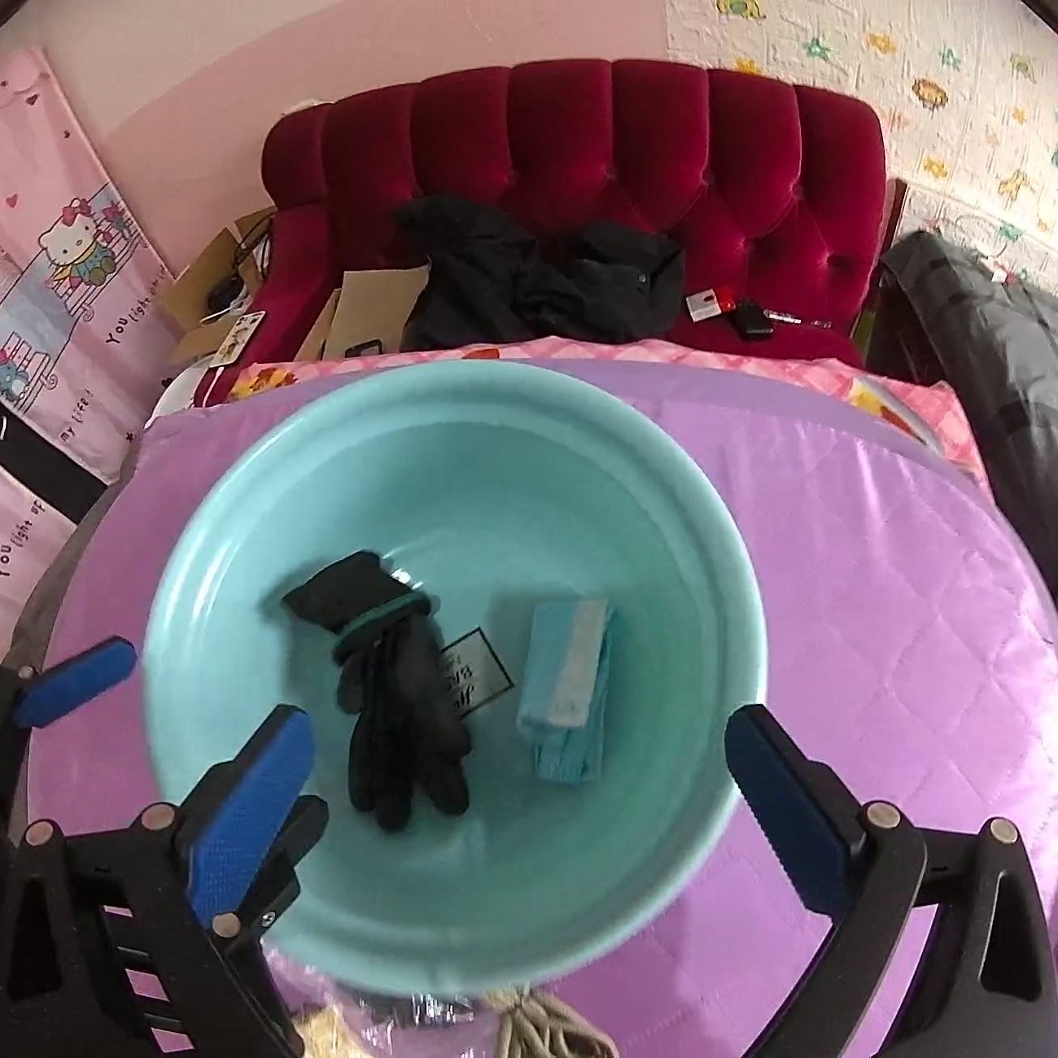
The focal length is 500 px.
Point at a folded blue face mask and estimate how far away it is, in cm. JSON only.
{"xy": [570, 684], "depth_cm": 21.7}
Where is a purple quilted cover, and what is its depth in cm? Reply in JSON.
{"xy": [899, 611], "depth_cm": 23.1}
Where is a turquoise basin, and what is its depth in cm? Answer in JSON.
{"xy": [696, 522], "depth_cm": 18.5}
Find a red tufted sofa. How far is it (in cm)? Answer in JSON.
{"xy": [655, 163], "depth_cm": 65.2}
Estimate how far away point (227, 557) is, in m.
0.230
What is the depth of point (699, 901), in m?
0.196
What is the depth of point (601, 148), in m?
0.652
